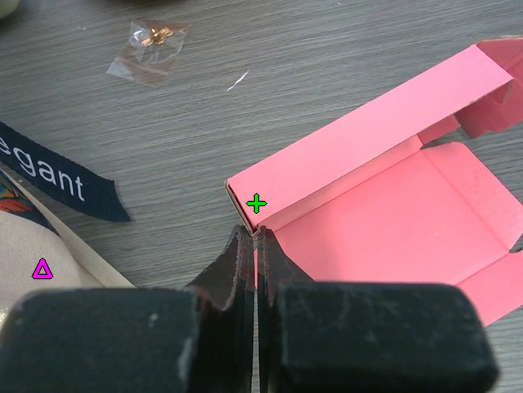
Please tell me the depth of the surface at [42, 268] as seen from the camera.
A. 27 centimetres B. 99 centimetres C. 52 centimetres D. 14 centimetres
D
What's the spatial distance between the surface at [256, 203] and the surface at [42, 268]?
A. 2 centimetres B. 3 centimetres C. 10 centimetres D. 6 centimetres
C
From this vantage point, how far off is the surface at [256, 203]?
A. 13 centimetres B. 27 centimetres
A
